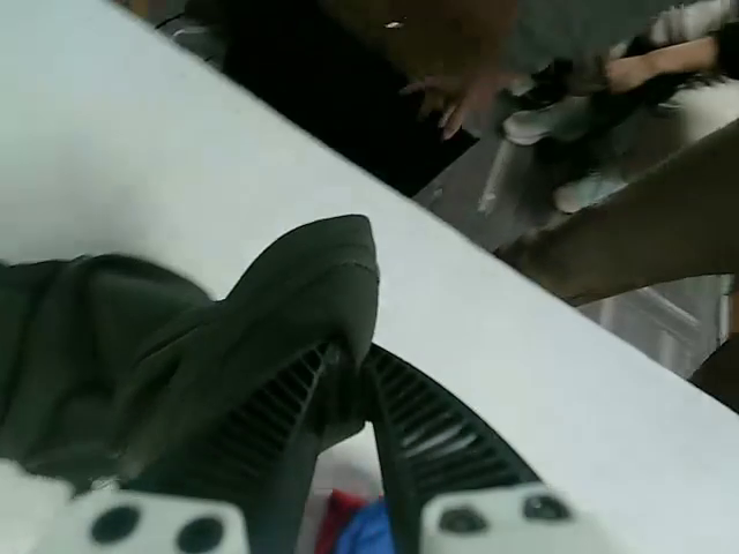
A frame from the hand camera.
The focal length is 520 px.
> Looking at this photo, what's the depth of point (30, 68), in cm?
34.3cm.
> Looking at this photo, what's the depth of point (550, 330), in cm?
43.7cm.
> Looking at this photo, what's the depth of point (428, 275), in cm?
40.9cm.
